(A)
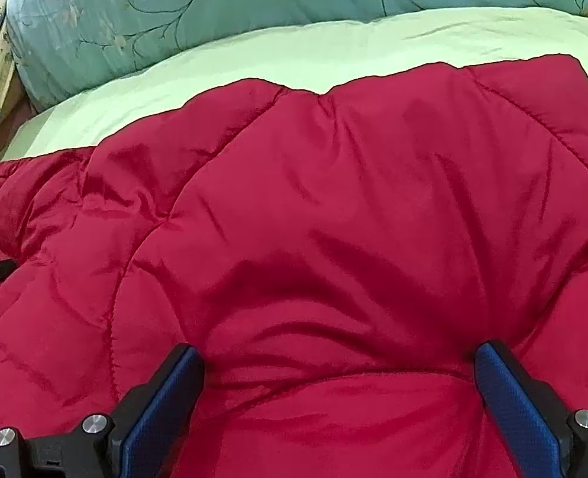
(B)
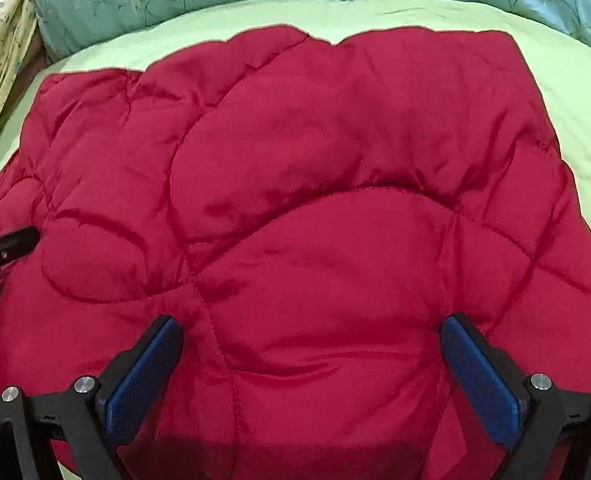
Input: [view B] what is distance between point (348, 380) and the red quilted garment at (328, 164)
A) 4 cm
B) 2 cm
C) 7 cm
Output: C
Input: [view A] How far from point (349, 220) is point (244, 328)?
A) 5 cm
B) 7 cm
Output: A
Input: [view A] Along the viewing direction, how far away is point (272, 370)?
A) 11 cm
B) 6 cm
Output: A
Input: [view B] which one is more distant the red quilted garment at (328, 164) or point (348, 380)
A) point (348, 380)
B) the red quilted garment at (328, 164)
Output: B
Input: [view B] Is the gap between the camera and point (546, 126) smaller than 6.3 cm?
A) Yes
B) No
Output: B
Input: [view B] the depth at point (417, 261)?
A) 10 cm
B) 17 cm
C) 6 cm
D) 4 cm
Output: A
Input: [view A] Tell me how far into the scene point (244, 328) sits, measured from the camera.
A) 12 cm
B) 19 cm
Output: A
